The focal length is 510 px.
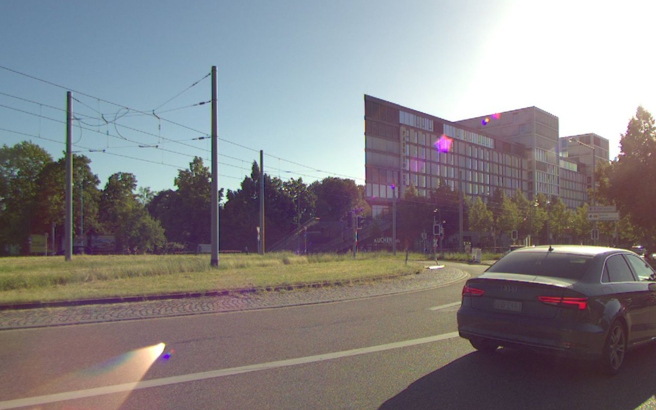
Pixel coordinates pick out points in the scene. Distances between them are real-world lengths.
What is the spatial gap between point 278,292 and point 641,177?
4773 centimetres

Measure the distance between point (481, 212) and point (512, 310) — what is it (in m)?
71.9

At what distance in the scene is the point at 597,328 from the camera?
5.41 metres

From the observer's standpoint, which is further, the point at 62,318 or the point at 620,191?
the point at 620,191

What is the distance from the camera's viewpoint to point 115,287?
434 inches

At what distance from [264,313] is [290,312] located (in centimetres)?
50

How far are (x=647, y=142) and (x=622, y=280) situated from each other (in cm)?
5190

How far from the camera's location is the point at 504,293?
543 cm

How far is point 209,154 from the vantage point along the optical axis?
73.5 feet

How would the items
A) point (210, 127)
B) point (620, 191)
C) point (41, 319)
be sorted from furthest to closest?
point (620, 191) > point (210, 127) > point (41, 319)

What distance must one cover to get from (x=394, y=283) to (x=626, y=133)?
47918 millimetres

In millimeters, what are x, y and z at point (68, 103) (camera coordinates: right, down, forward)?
(-13214, -4929, 25957)

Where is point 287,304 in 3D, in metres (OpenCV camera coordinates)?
(-0.82, 1.94, 10.17)

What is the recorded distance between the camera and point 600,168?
5426cm

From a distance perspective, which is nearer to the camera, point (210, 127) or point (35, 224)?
point (210, 127)

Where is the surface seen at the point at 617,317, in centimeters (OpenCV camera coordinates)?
(335, 125, 582)

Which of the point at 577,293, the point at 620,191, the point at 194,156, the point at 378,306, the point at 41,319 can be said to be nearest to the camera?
the point at 577,293

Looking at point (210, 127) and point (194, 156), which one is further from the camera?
point (194, 156)

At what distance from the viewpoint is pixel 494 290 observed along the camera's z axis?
5358 mm

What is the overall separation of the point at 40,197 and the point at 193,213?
87.9 ft

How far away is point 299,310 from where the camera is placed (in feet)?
30.4

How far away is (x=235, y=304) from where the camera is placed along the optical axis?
1022 cm

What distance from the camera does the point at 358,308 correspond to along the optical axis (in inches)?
387
